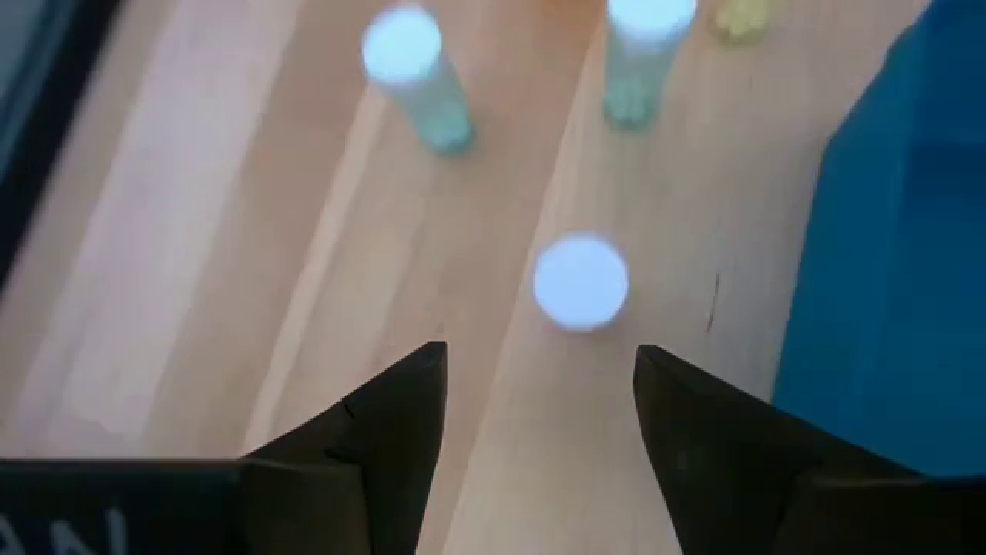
### If detections are sorted by top-left-origin y in descending order, which comes first, the small pale bottle at (409, 68) or the white cap at (580, 272)?
[1] the white cap [2] the small pale bottle
1

### Ranking the objects by how close they appear to the image's bottom edge, closest first, does the white cap at (580, 272) rank above the small pale bottle at (409, 68)?
[1] yes [2] no
1

### Sweeping a sheet leftward across the whole view, which ends up covered last: the small pale bottle at (409, 68) or the white cap at (580, 272)?
[1] the white cap [2] the small pale bottle
2

### If sunlight bounced off a mirror at the white cap at (580, 272) and landed on the small pale bottle at (409, 68), which way in the frame would the reflected light travel, left or right?
[1] left [2] right
1

